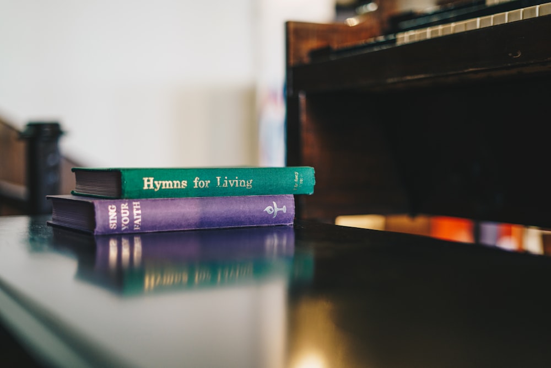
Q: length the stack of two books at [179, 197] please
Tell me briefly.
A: Best guess, 25.8 centimetres.
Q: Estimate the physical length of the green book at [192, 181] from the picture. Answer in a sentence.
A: That's around 23.9 centimetres.
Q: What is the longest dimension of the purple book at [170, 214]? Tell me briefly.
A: Best guess, 23.9 centimetres.
